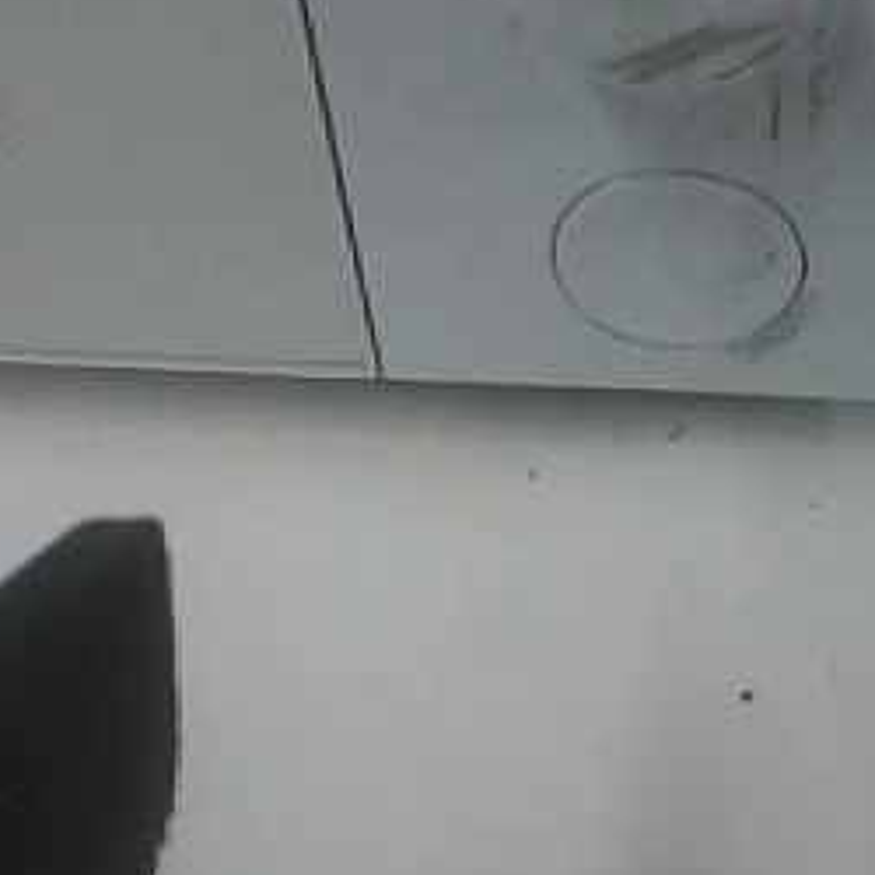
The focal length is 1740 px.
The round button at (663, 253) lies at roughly 24 cm from the camera.
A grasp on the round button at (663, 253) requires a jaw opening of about 4 cm.
